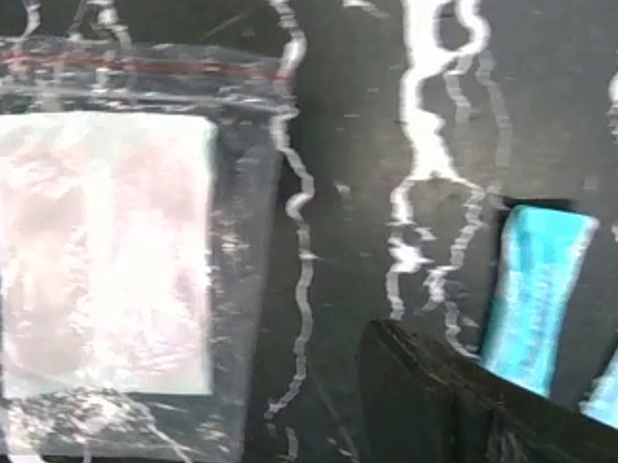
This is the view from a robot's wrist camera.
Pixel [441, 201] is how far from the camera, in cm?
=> 22.1 cm
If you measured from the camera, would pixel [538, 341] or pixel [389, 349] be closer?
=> Pixel [389, 349]
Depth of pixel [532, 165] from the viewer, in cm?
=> 21.9 cm
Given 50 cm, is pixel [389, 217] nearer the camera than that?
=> Yes
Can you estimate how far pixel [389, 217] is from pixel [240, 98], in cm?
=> 5.5 cm
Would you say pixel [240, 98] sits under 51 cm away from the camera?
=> Yes
